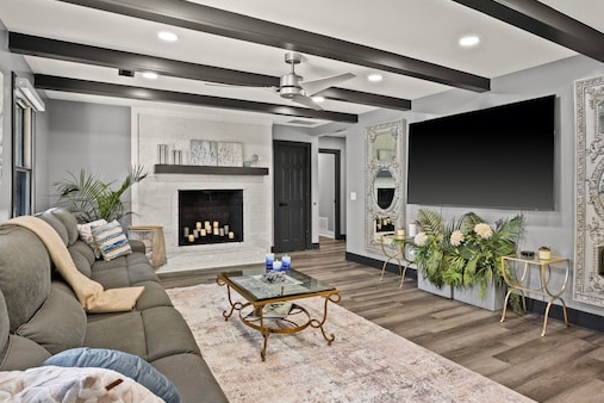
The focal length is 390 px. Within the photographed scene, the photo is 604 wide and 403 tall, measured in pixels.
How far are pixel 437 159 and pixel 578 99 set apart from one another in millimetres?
1624

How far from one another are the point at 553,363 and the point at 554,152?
6.18 feet

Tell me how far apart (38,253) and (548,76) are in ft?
14.0

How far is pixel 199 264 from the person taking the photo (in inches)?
247

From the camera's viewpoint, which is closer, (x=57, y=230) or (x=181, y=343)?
(x=181, y=343)

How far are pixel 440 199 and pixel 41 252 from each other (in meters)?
3.93

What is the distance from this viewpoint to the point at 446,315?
3.79 m

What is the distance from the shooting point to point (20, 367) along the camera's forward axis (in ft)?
4.23

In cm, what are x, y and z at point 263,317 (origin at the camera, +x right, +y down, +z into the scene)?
(-30, 93, 326)

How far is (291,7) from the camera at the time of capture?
2.57 metres

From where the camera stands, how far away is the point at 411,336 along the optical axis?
3271 millimetres

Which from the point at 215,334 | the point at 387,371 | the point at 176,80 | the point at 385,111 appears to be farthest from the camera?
the point at 385,111

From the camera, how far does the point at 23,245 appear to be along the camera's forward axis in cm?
197

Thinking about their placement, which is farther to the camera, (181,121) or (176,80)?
(181,121)

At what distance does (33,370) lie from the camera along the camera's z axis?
3.31 feet

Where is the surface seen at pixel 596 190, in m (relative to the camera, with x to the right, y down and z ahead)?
(2.54, -0.10, 3.21)

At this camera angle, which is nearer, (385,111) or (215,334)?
(215,334)

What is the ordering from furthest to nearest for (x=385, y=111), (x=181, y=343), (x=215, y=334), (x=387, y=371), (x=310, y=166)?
(x=310, y=166), (x=385, y=111), (x=215, y=334), (x=387, y=371), (x=181, y=343)

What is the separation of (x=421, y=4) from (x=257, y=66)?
72.2 inches

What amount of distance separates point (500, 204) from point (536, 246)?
1.71 feet

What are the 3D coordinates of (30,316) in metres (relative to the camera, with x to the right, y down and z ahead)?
(-1.15, 0.49, 1.79)

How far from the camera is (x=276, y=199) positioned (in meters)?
7.51

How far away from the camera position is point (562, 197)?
3.51 m
